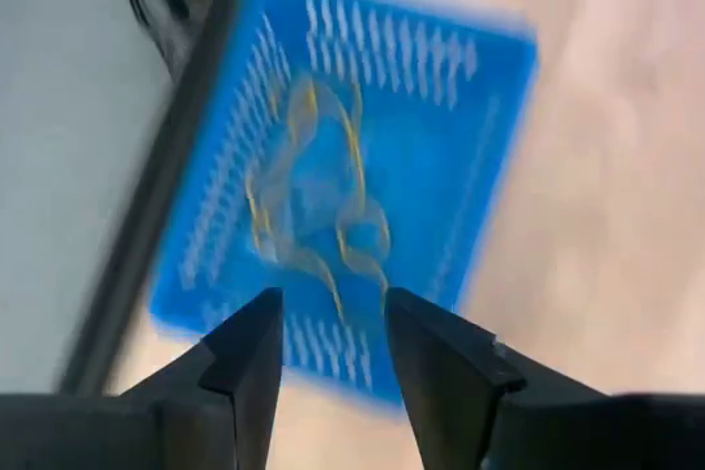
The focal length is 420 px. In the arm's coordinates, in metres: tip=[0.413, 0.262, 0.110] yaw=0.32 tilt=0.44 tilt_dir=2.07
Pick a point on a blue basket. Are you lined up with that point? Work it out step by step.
Blue basket: at (443, 71)
Spot straight below the gripper: (338, 295)
Offset right in the picture ≈ 0.048 m
Offset up in the picture ≈ 0.100 m
Picture right, in the arm's axes = (cos(yaw), sin(yaw)) = (cos(0.32), sin(0.32)) = (0.949, 0.315)
Picture up, in the arm's axes = (-sin(yaw), cos(yaw)) = (-0.315, 0.949)
Move = offset right × picture right + offset up × picture up = 0.048 × (0.949, 0.315) + 0.100 × (-0.315, 0.949) = (0.014, 0.110) m
Target = tip + move = (0.413, 0.262) + (0.014, 0.110) = (0.427, 0.372) m
Distance to move = √(0.014² + 0.110²) = 0.111 m
Lined up (within 0.02 m)? 0.111 ≥ 0.02, so no
